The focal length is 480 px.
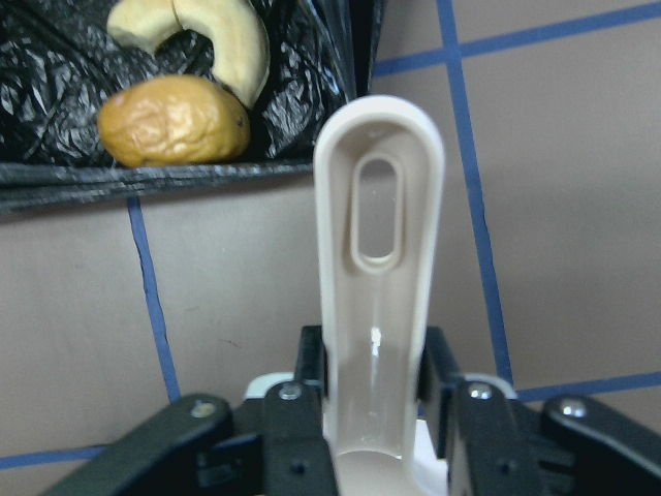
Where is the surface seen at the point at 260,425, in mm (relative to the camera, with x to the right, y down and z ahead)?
(-17, 40, 106)

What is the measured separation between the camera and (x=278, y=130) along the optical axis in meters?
0.32

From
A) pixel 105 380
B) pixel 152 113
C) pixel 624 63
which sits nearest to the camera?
pixel 152 113

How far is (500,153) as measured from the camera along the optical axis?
0.31m

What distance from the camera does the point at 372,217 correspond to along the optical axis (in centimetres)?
32.0

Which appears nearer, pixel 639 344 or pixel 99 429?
pixel 639 344

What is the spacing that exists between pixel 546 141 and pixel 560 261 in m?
0.08

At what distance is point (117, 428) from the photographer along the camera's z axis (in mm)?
348

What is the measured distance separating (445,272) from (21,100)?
0.32 metres

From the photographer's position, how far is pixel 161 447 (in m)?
0.09

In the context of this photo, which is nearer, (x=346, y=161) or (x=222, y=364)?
(x=346, y=161)

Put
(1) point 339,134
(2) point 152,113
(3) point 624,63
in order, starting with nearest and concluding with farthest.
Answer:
(1) point 339,134 → (2) point 152,113 → (3) point 624,63

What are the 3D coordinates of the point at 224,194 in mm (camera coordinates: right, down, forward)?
(-76, -36, 328)

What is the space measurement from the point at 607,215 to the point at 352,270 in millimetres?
235

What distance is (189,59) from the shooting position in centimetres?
32.5

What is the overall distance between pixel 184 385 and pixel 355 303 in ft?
0.78

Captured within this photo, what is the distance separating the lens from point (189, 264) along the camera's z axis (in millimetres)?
334

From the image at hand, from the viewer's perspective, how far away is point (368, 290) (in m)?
0.14

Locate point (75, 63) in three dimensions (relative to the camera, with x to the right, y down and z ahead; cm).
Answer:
(-18.3, -12.9, 33.5)

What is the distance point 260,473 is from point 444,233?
0.23 metres

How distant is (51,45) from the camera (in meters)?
0.34

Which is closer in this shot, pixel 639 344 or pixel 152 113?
pixel 152 113

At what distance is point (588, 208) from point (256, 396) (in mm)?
268
